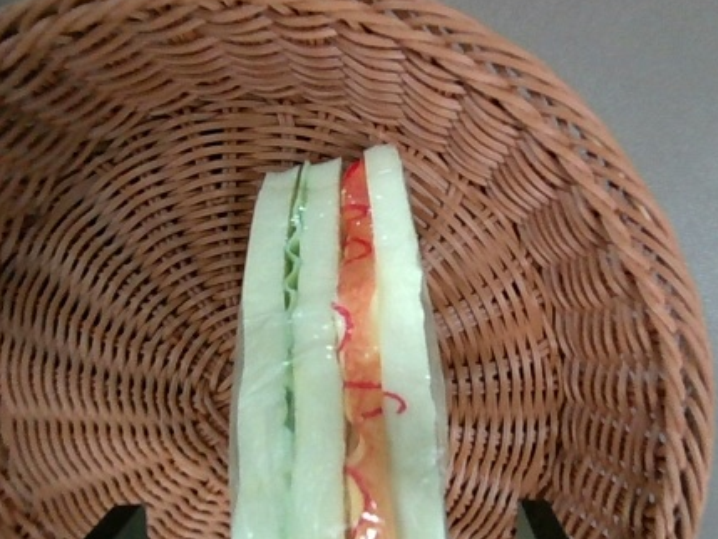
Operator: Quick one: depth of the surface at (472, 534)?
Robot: ~24.7cm
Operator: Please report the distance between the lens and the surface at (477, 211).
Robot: ~22.8cm
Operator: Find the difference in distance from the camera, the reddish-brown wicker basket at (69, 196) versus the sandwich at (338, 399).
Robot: ~8.1cm
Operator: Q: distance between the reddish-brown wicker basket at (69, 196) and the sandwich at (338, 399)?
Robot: ~14.1cm
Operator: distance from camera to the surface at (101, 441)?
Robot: ~25.4cm
